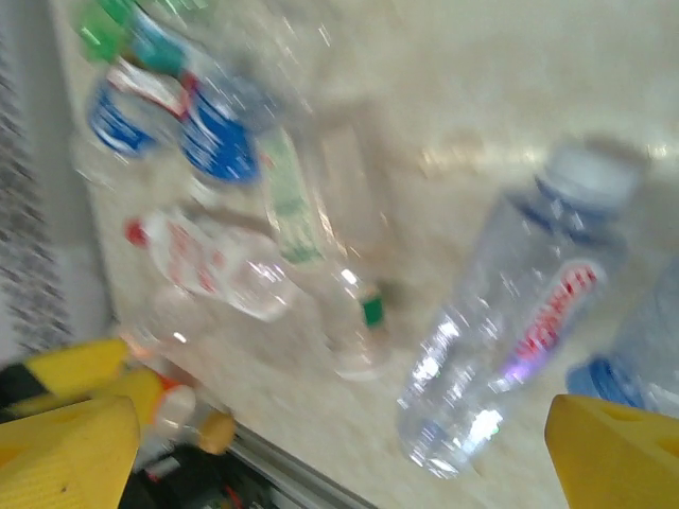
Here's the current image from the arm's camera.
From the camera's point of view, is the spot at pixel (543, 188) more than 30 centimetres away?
No.
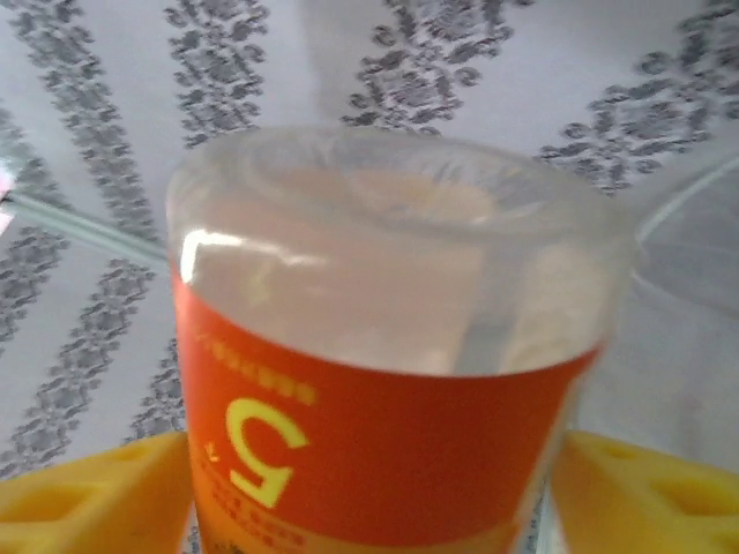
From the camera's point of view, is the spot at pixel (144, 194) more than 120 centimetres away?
No.
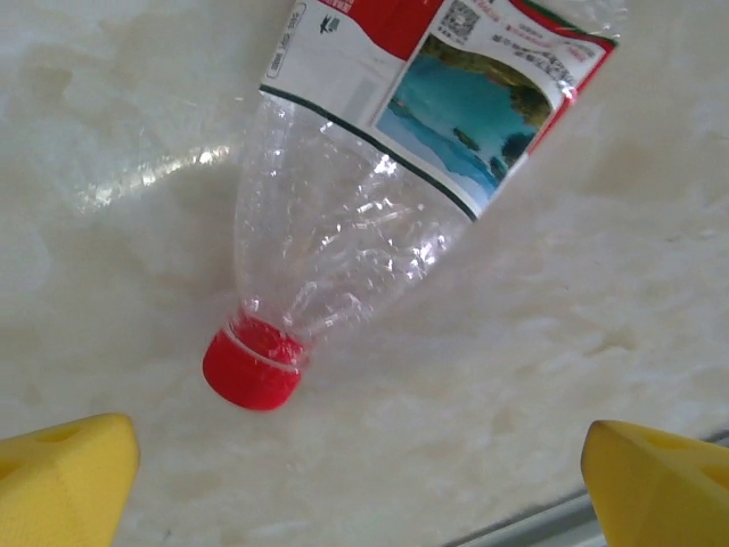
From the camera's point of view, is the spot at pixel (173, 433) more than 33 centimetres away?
No.
